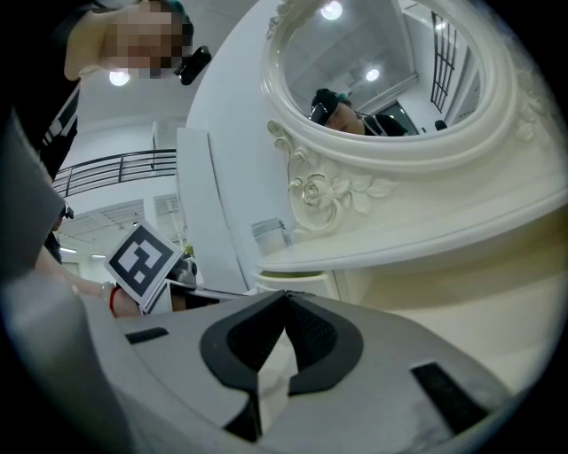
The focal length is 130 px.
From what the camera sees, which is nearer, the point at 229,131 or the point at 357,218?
the point at 357,218

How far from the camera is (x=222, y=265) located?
0.781 m

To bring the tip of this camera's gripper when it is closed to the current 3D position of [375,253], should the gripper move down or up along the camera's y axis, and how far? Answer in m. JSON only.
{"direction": "up", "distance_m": 0.029}

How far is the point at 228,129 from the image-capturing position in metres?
0.634

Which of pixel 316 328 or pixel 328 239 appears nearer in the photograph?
pixel 316 328

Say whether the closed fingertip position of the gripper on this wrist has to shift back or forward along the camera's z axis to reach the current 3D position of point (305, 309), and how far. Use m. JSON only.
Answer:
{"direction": "back", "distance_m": 0.032}

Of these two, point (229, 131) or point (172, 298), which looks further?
point (229, 131)

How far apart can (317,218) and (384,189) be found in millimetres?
142

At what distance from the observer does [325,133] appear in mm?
209

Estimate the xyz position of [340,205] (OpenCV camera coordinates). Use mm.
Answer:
(104, -36, 237)

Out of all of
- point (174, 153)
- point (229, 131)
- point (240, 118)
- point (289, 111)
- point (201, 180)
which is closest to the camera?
point (289, 111)

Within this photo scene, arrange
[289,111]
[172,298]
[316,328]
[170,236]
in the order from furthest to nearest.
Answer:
1. [170,236]
2. [289,111]
3. [172,298]
4. [316,328]

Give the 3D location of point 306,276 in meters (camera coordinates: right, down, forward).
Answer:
(0.026, 0.062, 0.153)

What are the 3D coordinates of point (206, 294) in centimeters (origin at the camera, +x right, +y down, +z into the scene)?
(-7.9, 7.2, 11.5)

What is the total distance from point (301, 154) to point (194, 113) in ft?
7.436

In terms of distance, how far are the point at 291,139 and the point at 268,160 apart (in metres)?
0.179

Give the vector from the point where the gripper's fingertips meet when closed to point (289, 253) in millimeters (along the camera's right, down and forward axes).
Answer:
(16, 0, 137)

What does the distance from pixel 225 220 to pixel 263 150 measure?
0.578 m

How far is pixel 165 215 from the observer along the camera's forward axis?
10.402ft

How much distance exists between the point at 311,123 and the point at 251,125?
37.7 centimetres

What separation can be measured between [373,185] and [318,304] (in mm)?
201

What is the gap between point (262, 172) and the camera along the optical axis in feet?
1.572

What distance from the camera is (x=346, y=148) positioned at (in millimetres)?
191

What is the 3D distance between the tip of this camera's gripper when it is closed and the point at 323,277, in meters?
0.061

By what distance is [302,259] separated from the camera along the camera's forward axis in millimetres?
163

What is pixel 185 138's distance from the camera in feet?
2.583

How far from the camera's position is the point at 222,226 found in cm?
84.3
